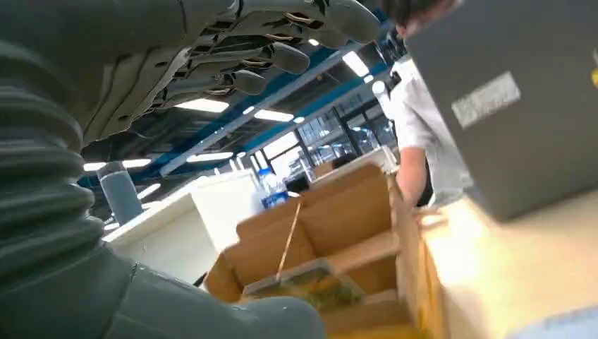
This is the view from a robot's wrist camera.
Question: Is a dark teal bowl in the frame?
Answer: No.

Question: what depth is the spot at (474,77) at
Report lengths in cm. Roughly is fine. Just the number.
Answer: 35

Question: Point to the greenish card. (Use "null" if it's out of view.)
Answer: (311,283)

